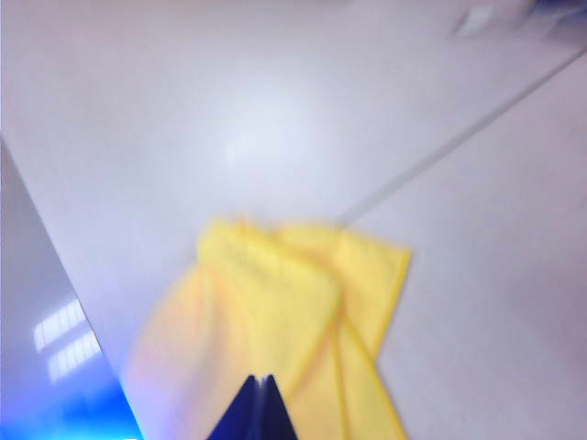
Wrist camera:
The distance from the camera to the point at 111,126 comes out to 39.1 cm.
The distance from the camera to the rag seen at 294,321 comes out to 29.4 cm.
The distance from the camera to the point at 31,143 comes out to 39.4 cm.
